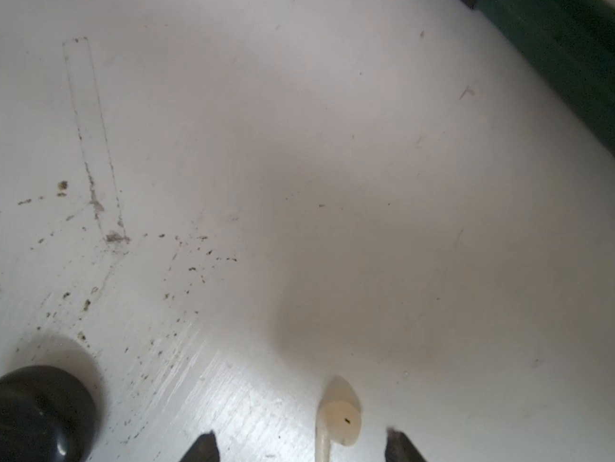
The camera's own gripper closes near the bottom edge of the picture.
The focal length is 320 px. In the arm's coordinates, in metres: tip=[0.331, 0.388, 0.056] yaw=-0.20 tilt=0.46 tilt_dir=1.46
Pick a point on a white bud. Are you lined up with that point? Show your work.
White bud: pixel (337, 422)
Going straight down, the gripper lands at: (302, 397)
Offset right in the image ~ 0.015 m
Offset up in the image ~ -0.010 m
Image right, in the arm's axes = (cos(yaw), sin(yaw)) = (cos(-0.20), sin(-0.20)) = (0.980, -0.199)
Image up, in the arm's axes = (-sin(yaw), cos(yaw)) = (0.199, 0.980)
Move = offset right * image right + offset up * image up = 0.015 * (0.980, -0.199) + (-0.010) * (0.199, 0.980) = (0.013, -0.013) m
Target = tip + move = (0.331, 0.388) + (0.013, -0.013) = (0.344, 0.375) m
Distance to move = sqrt(0.013**2 + (-0.013)**2) = 0.018 m
Lined up (within 0.02 m)? 0.018 < 0.02, so yes
